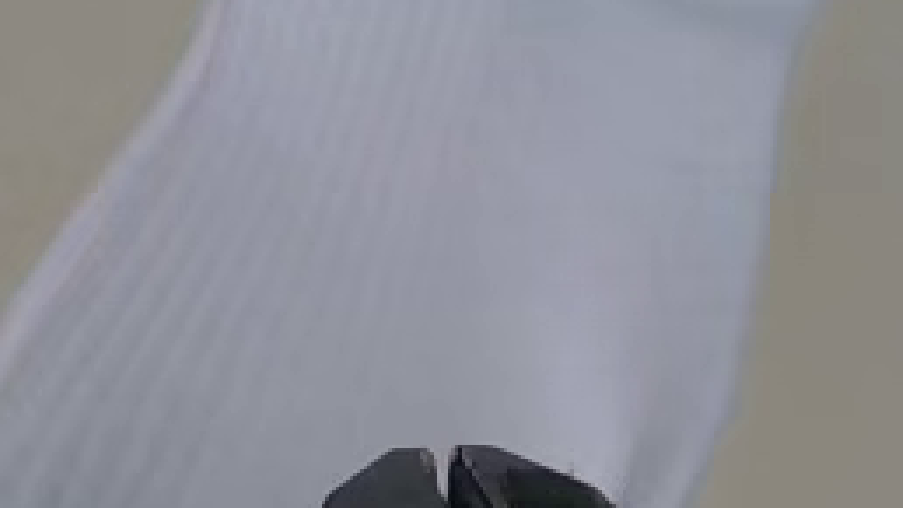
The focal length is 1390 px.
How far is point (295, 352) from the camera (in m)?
0.17
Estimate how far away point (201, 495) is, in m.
0.15
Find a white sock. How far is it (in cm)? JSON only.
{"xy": [435, 201], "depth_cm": 18.7}
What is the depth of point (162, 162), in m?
0.19
